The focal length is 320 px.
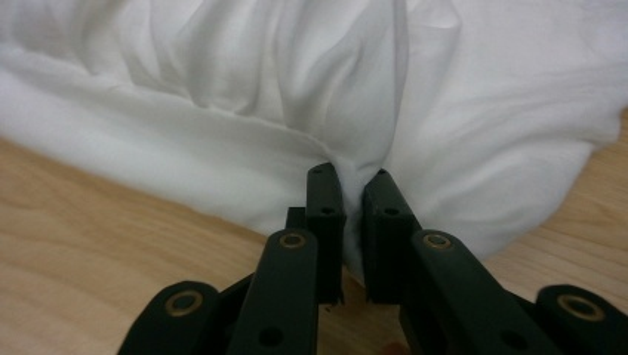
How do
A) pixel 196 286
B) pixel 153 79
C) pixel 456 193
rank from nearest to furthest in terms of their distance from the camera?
pixel 196 286 < pixel 456 193 < pixel 153 79

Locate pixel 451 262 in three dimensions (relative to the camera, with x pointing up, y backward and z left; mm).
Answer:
(-17, -63, -27)

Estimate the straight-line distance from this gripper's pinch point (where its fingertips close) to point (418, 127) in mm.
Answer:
37

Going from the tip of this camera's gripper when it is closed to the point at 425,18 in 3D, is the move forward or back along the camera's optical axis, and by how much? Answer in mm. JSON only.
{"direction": "forward", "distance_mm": 29}

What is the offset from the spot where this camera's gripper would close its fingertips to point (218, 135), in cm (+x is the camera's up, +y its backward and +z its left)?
(2.1, -0.1, 4.2)

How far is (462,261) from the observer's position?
6.4cm

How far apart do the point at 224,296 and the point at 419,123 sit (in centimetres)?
8.6

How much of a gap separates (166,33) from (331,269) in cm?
11.8

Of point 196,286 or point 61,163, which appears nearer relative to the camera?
point 196,286

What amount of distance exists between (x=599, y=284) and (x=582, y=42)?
0.093m

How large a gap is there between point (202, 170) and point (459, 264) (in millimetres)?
81

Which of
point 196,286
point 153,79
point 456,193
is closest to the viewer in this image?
point 196,286

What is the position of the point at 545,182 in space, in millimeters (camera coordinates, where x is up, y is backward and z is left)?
(-2, -98, -71)

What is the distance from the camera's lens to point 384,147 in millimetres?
103

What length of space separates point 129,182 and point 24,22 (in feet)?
0.306

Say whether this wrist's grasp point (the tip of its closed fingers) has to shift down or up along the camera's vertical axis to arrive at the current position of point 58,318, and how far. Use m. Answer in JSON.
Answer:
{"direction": "down", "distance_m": 0.039}

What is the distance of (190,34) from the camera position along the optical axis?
0.429 ft

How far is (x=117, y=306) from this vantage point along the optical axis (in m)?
0.104

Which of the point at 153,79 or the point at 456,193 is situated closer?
the point at 456,193

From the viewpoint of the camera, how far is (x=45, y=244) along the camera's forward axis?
0.371 ft

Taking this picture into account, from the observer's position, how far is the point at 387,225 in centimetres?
7.5

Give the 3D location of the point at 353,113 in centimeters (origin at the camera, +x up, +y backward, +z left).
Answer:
(2.2, -10.9, -1.3)

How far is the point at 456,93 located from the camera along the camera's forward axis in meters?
0.121

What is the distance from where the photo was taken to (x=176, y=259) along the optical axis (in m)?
0.113

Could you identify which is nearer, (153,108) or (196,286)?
(196,286)

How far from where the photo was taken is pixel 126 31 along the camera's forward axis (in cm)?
13.8

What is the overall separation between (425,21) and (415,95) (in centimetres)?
4.4
